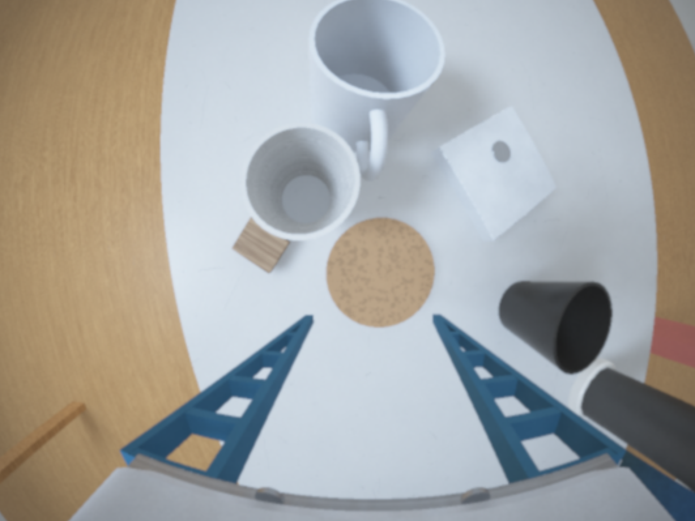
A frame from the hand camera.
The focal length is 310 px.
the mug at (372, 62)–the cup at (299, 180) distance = 12.2 centimetres
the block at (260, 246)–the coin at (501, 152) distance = 23.0 centimetres
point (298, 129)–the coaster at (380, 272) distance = 14.3 centimetres
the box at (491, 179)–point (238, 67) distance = 26.3 centimetres
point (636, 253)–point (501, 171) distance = 29.7 centimetres
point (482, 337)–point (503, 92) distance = 26.5 centimetres
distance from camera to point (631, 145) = 29.1 centimetres
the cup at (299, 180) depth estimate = 25.0 centimetres
